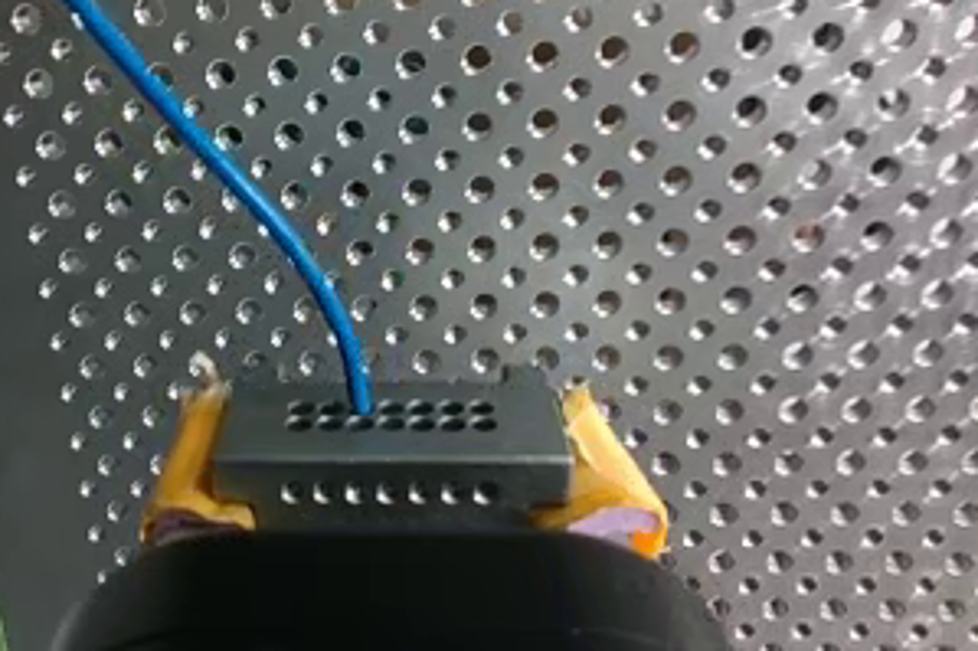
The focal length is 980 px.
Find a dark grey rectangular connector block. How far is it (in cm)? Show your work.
Position in the image: (456, 459)
Endpoints: (217, 453), (567, 448)
Apparent size = sqrt((567 - 217)**2 + (453 - 448)**2) = 350 px
Actual size ~ 4.0 cm
Distance from the camera = focal length * actual size / apparent size = 980 * 4.0 / 350 = 11.2 cm
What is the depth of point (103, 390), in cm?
35.6
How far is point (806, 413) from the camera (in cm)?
33.1
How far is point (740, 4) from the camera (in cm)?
28.6
